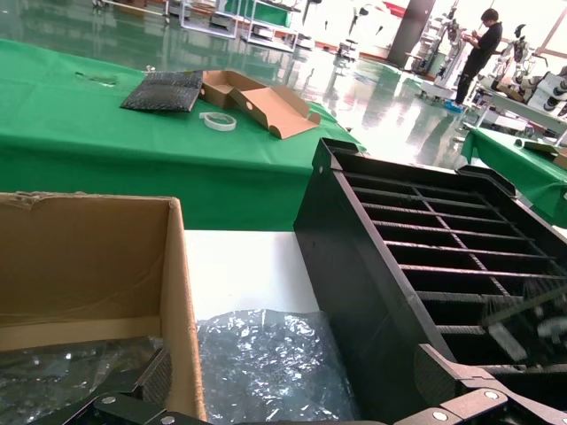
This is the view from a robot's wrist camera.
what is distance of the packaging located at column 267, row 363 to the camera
about 36.4 cm
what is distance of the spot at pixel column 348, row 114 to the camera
about 433.0 cm
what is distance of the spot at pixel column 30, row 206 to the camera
about 26.4 cm
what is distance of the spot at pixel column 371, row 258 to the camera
about 34.5 cm
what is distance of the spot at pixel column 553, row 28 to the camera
about 604.2 cm
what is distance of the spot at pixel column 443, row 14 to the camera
about 678.6 cm
